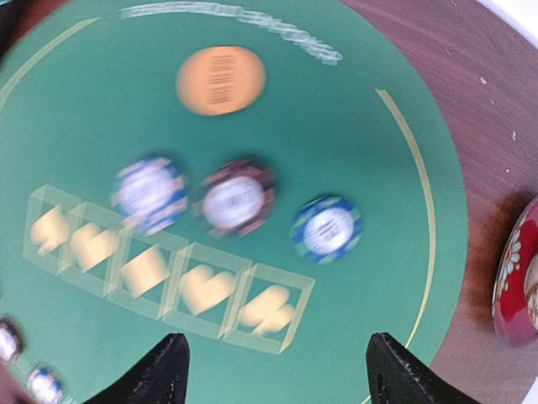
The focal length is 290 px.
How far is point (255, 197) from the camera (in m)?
0.170
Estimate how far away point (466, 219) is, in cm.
19.8
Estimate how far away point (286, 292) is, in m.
0.193
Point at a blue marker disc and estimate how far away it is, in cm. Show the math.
Position in the image: (328, 226)
Opposite edges: (311, 259), (342, 199)
Apparent size = √((342 - 311)² + (259 - 199)²) = 68 px
Real size ≈ 4.6 cm
Distance from the camera = focal length × real size / apparent size = 290 × 4.6 / 68 = 19.6 cm
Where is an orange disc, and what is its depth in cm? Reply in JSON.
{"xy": [221, 80], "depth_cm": 18.3}
